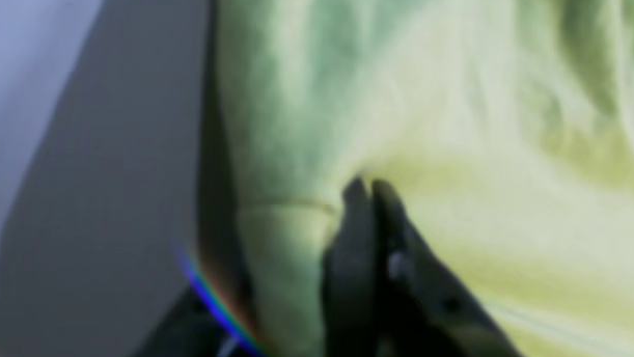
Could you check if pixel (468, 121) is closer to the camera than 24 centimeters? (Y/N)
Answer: Y
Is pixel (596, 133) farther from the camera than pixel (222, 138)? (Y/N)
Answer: Y
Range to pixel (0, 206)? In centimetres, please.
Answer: roughly 12.2 centimeters
